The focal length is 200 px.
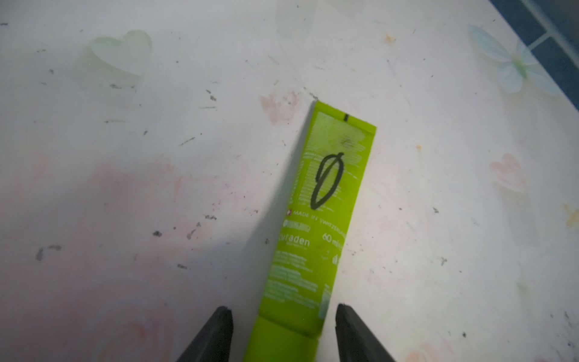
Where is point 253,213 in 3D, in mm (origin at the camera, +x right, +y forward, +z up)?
(-17, 114, -12)

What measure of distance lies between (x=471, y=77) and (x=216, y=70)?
0.229 m

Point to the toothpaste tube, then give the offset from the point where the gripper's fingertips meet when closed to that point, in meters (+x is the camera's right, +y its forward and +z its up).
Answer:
[323,201], offset (0.022, 0.018, 0.045)

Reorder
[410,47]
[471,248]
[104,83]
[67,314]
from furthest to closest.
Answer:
[410,47] > [471,248] > [104,83] > [67,314]

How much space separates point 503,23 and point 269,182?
0.327 m

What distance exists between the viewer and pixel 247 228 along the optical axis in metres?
0.111

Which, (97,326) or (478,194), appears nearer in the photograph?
(97,326)

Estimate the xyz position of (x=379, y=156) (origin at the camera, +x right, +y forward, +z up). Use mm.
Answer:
(67, 142, 22)

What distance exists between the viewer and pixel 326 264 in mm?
103

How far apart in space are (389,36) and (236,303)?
0.229 meters

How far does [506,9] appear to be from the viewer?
254 mm

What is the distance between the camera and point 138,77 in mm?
122

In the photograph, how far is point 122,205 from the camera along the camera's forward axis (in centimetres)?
10.2

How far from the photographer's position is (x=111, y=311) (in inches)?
3.52

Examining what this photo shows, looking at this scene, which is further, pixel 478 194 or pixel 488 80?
pixel 488 80

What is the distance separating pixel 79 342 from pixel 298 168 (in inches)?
4.91

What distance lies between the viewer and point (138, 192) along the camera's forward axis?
0.105 m

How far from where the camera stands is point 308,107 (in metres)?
0.140
